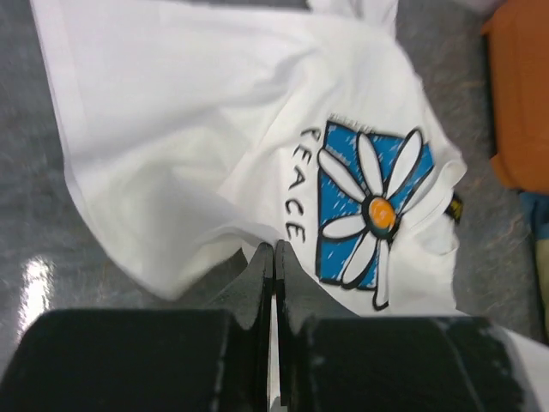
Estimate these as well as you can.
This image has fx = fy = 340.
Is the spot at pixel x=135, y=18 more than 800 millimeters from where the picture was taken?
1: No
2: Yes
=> 1
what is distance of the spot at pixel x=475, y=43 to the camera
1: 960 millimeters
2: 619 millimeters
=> 2
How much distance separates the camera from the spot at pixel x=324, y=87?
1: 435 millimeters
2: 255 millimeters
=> 1
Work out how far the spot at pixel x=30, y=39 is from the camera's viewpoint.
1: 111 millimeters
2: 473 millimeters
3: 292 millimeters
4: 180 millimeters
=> 3
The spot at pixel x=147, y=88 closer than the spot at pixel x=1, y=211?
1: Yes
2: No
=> 2
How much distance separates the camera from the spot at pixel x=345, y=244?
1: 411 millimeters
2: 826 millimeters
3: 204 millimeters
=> 1
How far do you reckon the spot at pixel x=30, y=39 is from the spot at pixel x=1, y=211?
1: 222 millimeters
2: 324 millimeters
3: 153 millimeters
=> 3
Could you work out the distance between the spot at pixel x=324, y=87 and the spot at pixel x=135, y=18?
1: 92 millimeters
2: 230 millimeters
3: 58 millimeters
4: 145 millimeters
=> 2
